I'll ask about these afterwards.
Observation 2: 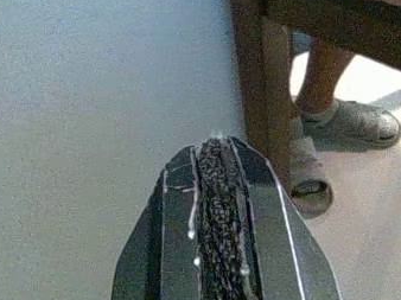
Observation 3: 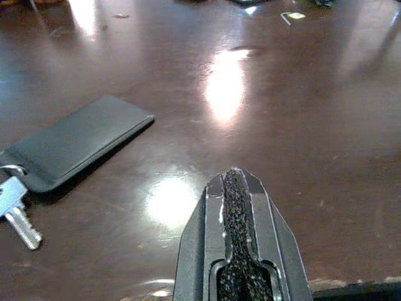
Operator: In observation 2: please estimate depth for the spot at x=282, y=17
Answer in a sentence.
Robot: From the lens, the spot at x=282, y=17 is about 465 mm away.
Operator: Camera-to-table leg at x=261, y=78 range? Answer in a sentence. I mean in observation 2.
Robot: The table leg at x=261, y=78 has a depth from the camera of 548 mm.
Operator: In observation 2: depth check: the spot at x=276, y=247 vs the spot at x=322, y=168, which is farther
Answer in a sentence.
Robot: From the camera's viewpoint, the farther of the spot at x=276, y=247 and the spot at x=322, y=168 is the spot at x=322, y=168.
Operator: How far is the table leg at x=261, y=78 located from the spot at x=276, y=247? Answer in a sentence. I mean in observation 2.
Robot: Going straight from the table leg at x=261, y=78 to the spot at x=276, y=247 covers 487 mm.
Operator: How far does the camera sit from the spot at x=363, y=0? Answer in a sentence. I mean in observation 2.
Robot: From where the picture was taken, the spot at x=363, y=0 is about 352 mm away.
